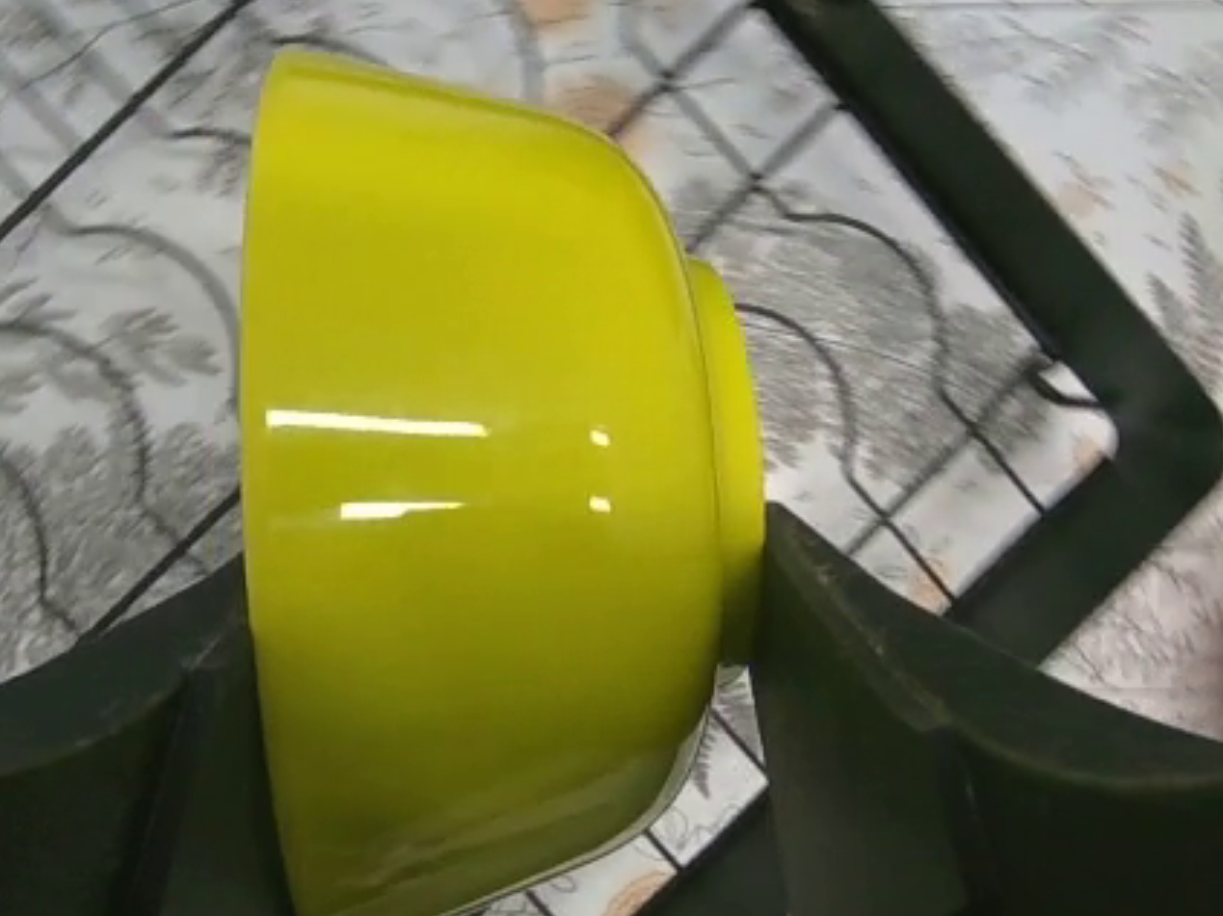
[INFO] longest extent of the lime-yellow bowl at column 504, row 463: 9 cm.
